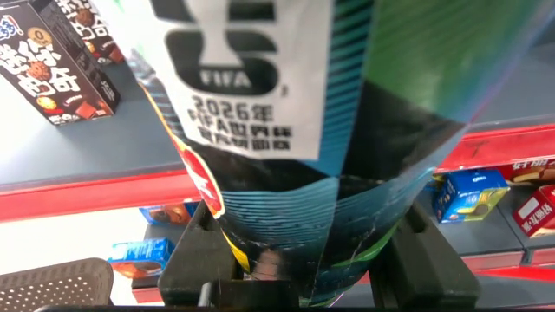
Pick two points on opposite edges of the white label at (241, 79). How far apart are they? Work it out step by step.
Actual span ~ 2.2 cm
Edge pixels: (160, 79), (325, 79)
Span in the image = 325 - 160 = 165 px
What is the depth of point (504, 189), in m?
0.553
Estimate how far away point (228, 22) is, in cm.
3.2
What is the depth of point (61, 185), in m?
0.316
